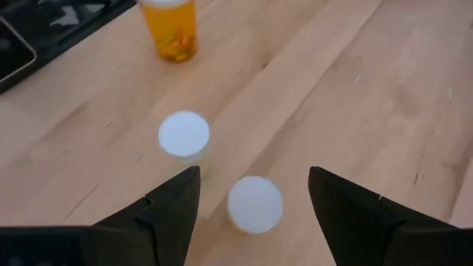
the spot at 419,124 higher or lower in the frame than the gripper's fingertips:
Higher.
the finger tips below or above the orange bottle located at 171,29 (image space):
Below.
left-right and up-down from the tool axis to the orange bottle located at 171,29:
61 millimeters left, 67 millimeters up.
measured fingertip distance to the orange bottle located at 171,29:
139 millimeters.
